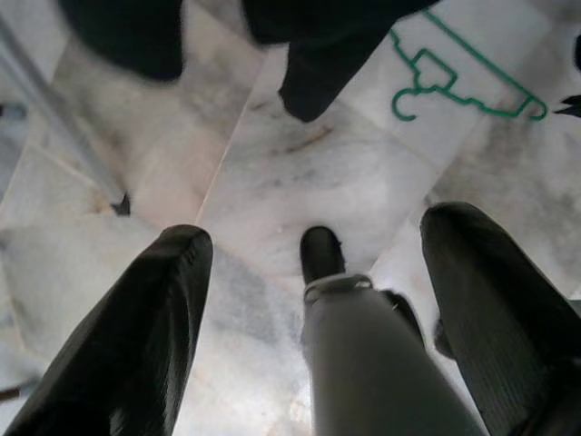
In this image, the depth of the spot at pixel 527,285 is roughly 6cm.
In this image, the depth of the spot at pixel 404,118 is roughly 60cm.
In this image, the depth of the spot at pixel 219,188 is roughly 61cm.
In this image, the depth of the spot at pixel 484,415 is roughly 7cm.
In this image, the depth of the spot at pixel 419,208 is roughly 61cm.
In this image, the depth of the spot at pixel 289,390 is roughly 62cm.
